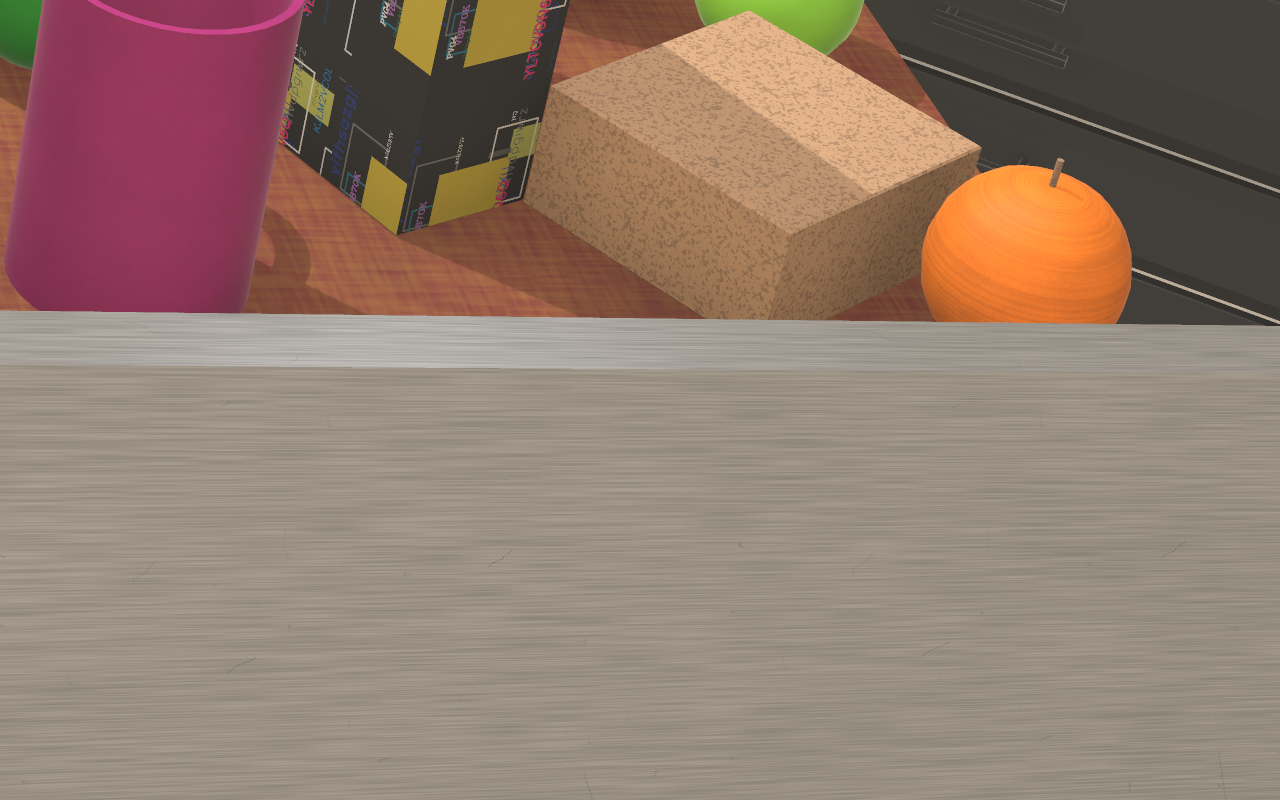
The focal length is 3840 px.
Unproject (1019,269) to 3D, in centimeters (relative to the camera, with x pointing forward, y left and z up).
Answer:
(127.9, -12.6, 4.3)

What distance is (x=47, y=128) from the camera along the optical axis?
3.911 feet

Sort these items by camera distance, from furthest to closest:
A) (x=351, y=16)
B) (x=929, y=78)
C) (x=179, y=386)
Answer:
(x=929, y=78) → (x=351, y=16) → (x=179, y=386)

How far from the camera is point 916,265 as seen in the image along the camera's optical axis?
1.355 metres

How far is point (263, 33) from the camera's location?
1.171 metres

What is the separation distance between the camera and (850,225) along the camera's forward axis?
1299 mm

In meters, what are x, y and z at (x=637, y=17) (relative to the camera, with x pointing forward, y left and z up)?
(1.478, 0.001, 0.147)

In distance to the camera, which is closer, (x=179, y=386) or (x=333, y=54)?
(x=179, y=386)

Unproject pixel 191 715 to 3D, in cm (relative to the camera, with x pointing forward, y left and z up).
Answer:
(86.2, 10.1, -7.1)

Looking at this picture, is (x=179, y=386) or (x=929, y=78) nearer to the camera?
(x=179, y=386)

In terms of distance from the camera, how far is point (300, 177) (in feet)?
4.345

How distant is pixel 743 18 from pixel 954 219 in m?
0.139

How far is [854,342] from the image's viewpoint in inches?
34.29

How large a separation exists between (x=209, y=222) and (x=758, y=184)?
0.196 m

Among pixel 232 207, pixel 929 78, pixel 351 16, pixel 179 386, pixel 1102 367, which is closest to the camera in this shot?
pixel 179 386

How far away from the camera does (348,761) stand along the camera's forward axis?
0.884 metres

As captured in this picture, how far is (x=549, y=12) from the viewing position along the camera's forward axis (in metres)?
1.296

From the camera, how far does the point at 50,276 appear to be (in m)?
1.213

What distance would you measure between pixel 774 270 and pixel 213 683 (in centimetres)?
45.5

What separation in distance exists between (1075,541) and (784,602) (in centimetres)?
7.3

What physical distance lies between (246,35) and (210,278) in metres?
0.090

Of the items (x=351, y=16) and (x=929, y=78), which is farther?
(x=929, y=78)

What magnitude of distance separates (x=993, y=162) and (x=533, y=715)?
7.036 ft
